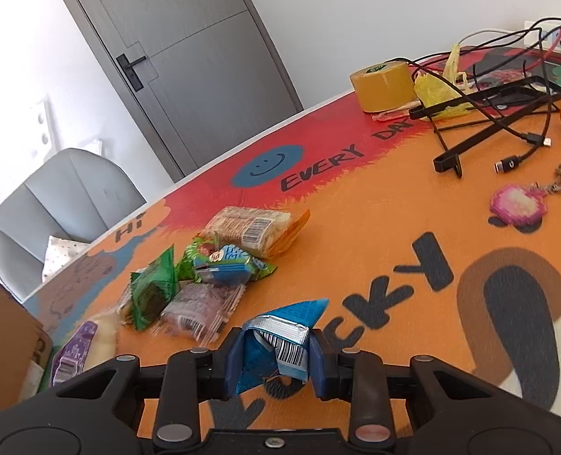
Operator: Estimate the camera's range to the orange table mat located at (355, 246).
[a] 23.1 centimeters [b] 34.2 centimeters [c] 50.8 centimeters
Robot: [a]
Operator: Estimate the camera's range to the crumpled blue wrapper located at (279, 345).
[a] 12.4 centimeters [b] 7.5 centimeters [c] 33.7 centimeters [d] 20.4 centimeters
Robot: [a]
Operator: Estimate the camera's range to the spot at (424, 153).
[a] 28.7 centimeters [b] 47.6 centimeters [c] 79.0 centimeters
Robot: [a]
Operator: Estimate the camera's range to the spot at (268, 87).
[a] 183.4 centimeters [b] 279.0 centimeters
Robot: [a]
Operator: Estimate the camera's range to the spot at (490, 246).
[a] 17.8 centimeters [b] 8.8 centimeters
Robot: [a]
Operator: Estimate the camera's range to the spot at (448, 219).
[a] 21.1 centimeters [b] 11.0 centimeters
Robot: [a]
